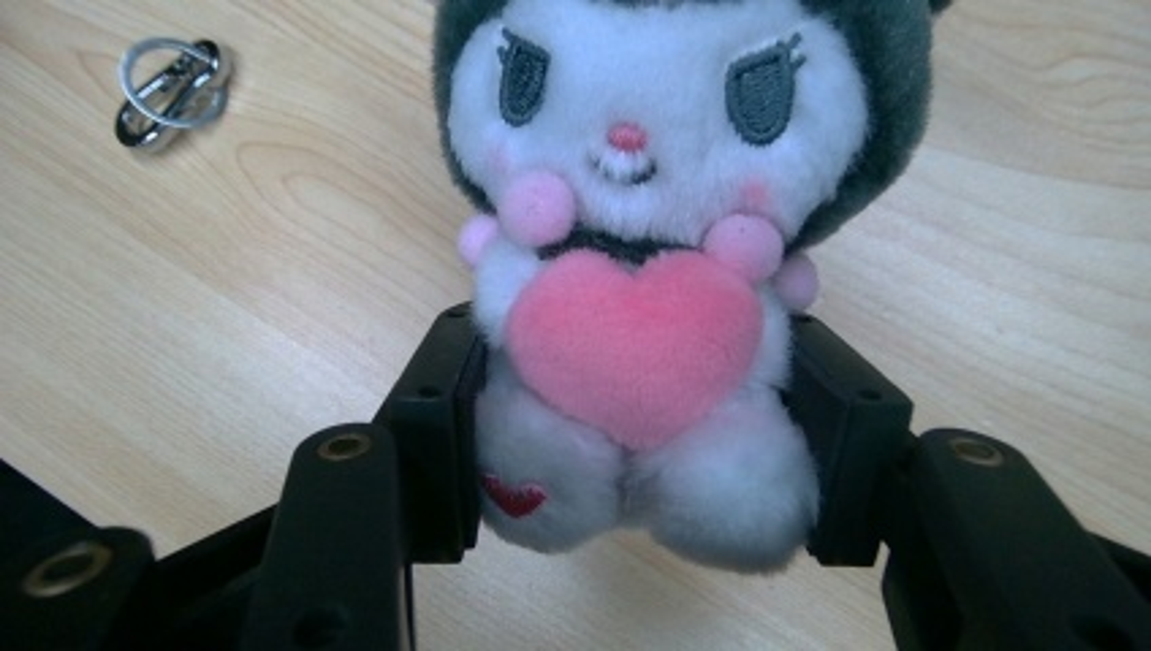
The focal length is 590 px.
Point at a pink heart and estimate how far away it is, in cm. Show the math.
Location: (633, 343)
Edge pixels: (535, 280), (733, 387)
Size in the image = sqrt((733 - 535)^2 + (387 - 280)^2) = 225 px
True size ≈ 2.8 cm
Distance = focal length * true size / size in the image = 590 * 2.8 / 225 = 7.3 cm
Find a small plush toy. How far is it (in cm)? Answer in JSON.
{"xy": [677, 131], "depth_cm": 6.8}
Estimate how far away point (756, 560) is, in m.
0.07
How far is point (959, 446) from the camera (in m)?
0.07
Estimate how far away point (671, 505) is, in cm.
7.4
